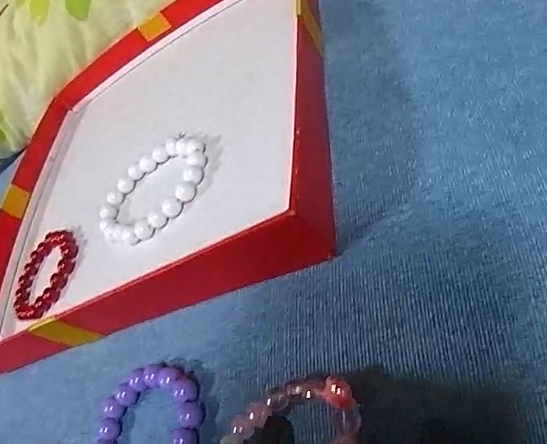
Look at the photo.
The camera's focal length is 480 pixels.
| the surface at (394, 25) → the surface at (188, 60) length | 15 centimetres |
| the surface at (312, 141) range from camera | 18 centimetres |
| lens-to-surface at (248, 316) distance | 17 centimetres |
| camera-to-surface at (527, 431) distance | 10 centimetres |
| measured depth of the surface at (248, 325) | 17 centimetres |
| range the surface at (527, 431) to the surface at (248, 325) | 10 centimetres |
